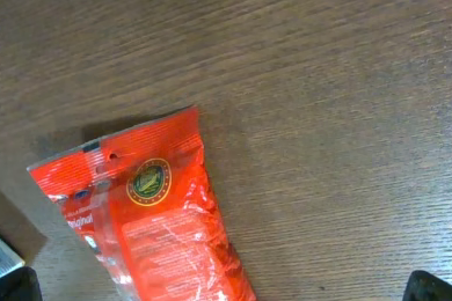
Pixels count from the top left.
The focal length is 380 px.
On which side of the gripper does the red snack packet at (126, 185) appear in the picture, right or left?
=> Left
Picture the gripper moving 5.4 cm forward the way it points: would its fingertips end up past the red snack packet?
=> No
